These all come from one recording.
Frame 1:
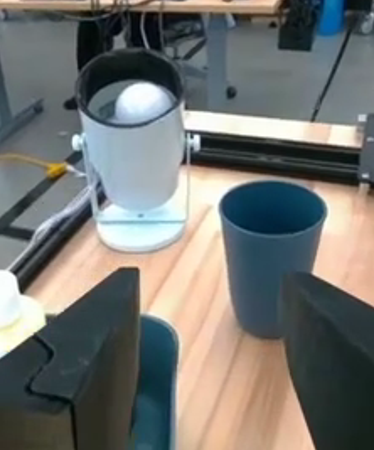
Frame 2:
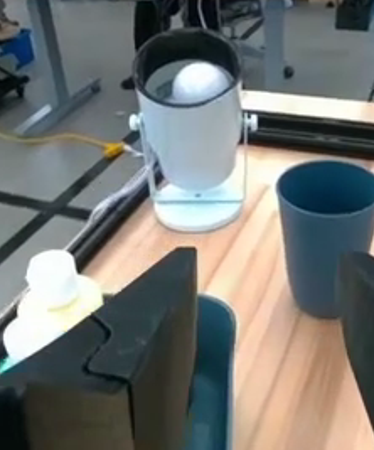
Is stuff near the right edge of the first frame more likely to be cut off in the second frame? yes
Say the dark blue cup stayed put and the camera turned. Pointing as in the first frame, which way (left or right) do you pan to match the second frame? left
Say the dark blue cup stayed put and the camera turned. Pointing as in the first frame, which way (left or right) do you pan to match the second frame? left
